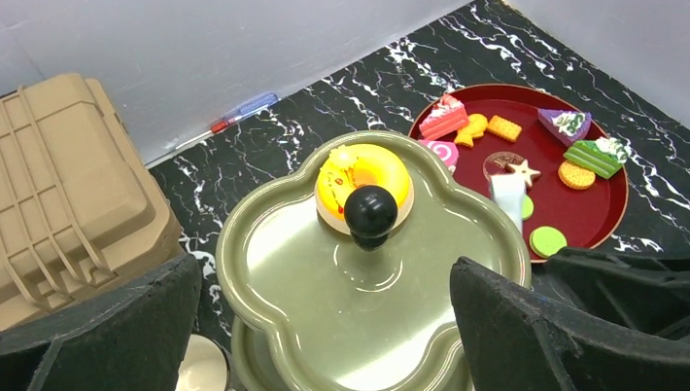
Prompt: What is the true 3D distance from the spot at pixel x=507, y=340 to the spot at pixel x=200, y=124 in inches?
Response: ~25.1 inches.

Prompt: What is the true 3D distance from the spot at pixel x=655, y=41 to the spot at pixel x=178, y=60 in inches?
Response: ~28.2 inches.

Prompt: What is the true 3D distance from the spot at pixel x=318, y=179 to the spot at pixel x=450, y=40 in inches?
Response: ~23.1 inches.

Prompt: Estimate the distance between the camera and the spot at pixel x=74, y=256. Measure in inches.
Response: ~12.9 inches.

